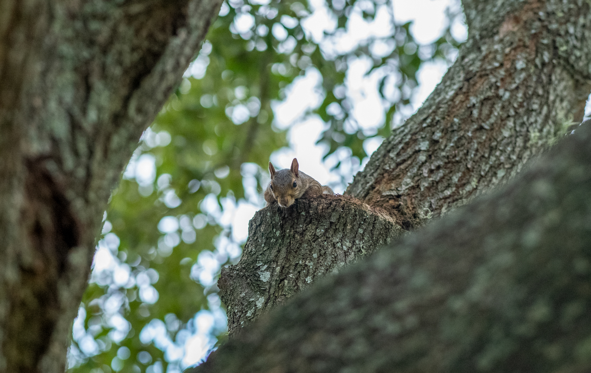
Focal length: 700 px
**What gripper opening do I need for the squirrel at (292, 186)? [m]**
0.085 meters or so.

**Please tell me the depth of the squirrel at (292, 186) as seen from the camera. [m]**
I'd estimate 0.943 meters.

